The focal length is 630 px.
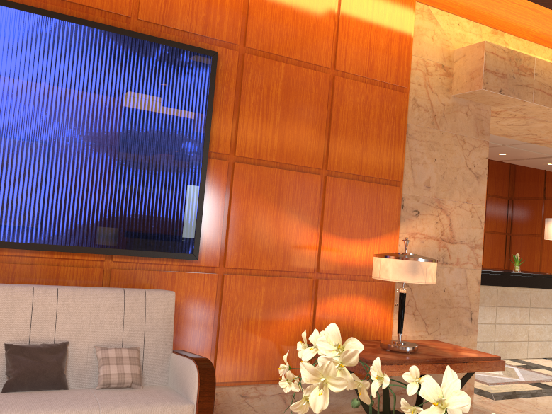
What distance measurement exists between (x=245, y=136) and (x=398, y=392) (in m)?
2.53

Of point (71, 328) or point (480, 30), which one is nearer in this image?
point (71, 328)

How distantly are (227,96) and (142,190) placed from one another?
3.05ft

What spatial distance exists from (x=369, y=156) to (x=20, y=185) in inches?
105

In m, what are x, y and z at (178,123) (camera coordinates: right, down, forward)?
(-0.65, -0.56, 4.22)

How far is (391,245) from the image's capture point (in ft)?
17.0

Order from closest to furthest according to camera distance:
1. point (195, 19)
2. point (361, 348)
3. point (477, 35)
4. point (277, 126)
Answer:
point (361, 348), point (195, 19), point (277, 126), point (477, 35)

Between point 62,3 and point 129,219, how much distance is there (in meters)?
1.41

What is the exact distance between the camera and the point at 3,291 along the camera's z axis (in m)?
3.50

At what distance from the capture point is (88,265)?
13.1 ft

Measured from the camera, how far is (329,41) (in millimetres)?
4891

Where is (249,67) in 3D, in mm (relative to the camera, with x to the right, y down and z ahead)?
(-195, -1015, 4540)

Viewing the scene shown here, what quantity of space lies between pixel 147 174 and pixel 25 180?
75cm

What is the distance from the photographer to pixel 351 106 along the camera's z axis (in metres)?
5.00

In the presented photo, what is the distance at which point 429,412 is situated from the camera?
136 cm

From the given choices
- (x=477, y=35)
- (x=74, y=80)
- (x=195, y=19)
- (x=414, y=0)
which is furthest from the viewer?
(x=477, y=35)

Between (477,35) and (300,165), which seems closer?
(300,165)

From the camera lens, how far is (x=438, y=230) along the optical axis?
18.1ft

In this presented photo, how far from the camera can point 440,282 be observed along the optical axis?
553 centimetres

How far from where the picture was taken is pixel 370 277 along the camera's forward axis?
5114 millimetres

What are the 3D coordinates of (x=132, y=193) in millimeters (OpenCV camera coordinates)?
(-927, -88, 4058)

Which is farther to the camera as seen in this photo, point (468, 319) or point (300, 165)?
point (468, 319)

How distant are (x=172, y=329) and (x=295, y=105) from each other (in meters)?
1.90
